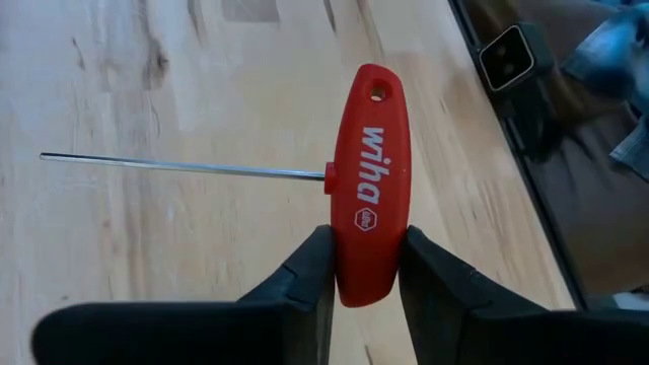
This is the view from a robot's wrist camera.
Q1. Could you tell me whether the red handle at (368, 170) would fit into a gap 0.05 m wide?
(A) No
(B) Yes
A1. B

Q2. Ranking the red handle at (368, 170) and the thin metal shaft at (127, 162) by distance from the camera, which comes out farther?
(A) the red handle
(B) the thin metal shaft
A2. B

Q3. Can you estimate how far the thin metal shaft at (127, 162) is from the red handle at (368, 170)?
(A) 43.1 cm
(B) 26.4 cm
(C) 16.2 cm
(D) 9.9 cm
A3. C

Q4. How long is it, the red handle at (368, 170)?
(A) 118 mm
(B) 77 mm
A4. B

